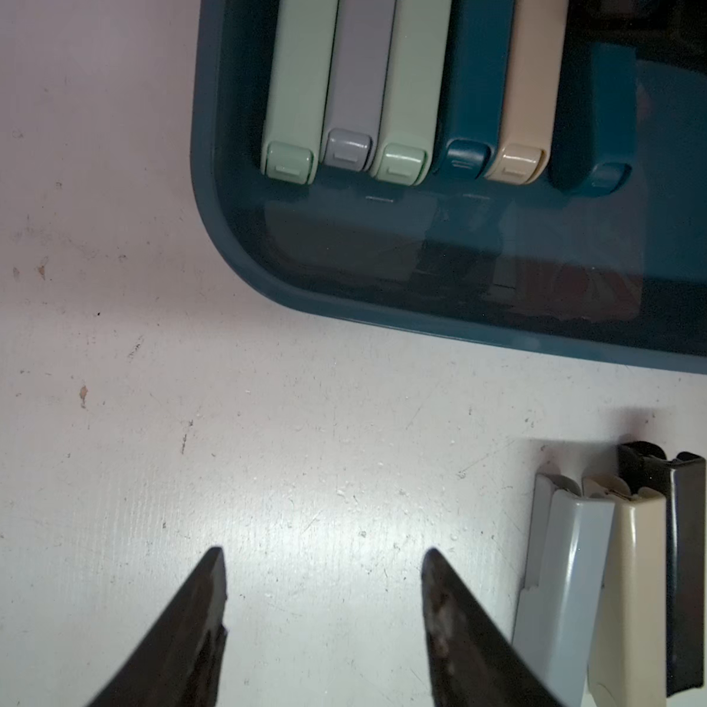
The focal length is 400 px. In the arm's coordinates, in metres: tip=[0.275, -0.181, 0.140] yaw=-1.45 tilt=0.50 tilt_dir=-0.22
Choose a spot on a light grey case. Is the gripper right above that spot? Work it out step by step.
Light grey case: at (362, 35)
Going straight down, the gripper lands at: (277, 444)
Gap right in the image ~ 0.040 m
Gap up in the image ~ 0.191 m
Image right, in the arm's axes = (cos(yaw), sin(yaw)) = (cos(-1.45), sin(-1.45)) = (0.121, -0.993)
Image up, in the arm's axes = (-sin(yaw), cos(yaw)) = (0.993, 0.121)
Move = gap right * image right + gap up * image up = 0.040 * (0.121, -0.993) + 0.191 * (0.993, 0.121) = (0.195, -0.017) m
Target = tip + move = (0.275, -0.181) + (0.195, -0.017) = (0.470, -0.198) m
Distance to move = sqrt(0.195**2 + (-0.017)**2) = 0.196 m
Lined up (within 0.02 m)? 0.196 >= 0.02, so no
